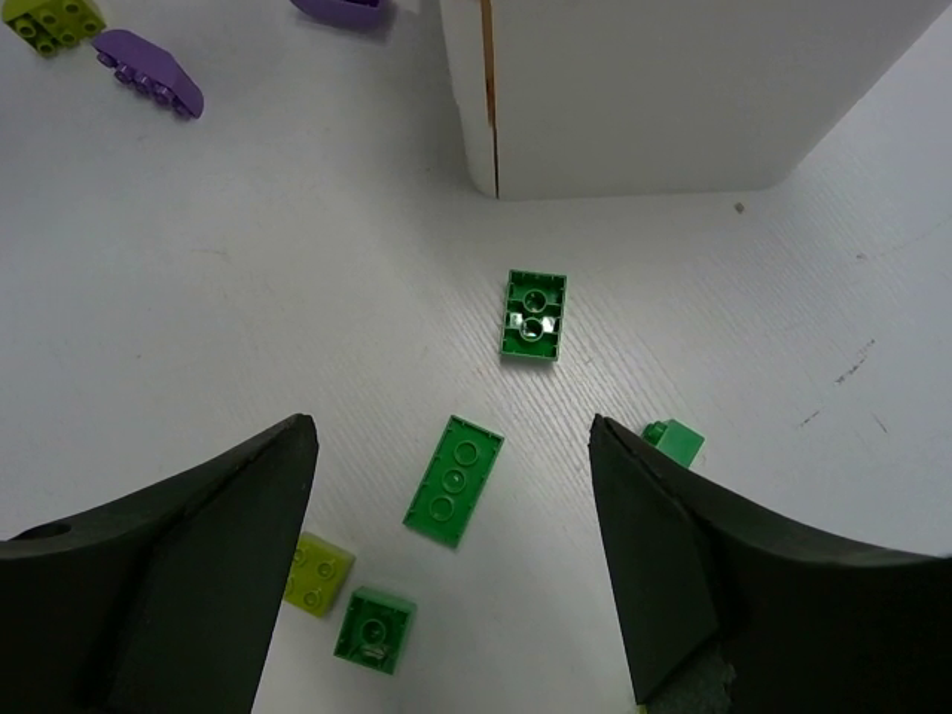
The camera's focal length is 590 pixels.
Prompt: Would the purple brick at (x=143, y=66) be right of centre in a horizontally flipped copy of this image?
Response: Yes

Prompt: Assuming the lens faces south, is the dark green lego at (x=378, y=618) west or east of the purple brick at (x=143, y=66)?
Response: West

